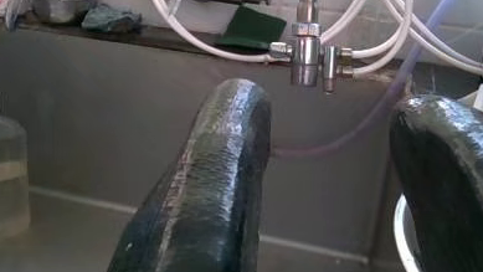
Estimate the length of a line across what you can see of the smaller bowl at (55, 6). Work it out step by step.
True span ~ 7.2 cm
Edge pixels: (32, 6), (92, 6)
Apparent span = 92 - 32 = 60 px
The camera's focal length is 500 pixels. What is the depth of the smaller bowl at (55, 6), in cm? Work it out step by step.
Depth = focal length * true span / apparent span = 500 * 7.2 / 60 = 60.0 cm
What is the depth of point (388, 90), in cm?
50.5
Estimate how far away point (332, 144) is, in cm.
54.3
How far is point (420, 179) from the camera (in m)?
0.084
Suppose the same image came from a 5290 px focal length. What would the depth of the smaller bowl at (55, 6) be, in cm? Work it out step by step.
Depth = focal length * true span / apparent span = 5290 * 7.2 / 60 = 634.8 cm
